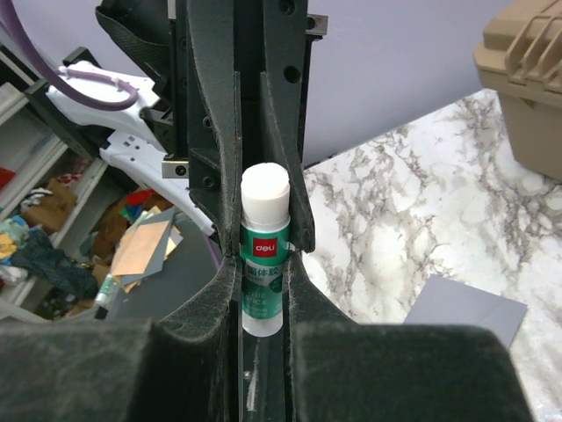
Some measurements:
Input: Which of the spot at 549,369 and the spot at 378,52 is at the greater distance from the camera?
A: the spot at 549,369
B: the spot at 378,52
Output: B
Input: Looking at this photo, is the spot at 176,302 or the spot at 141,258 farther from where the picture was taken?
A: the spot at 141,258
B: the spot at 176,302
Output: A
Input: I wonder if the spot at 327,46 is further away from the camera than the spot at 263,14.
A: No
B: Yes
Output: B
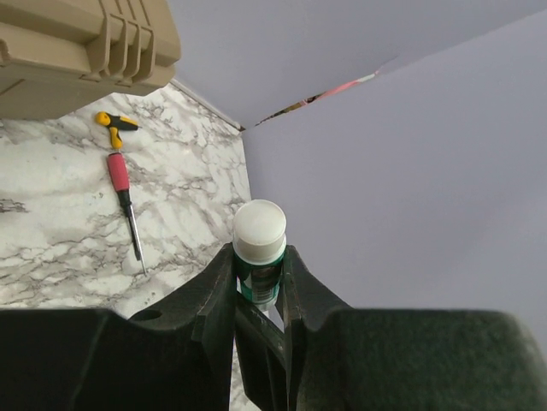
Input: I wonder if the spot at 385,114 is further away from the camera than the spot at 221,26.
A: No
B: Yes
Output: B
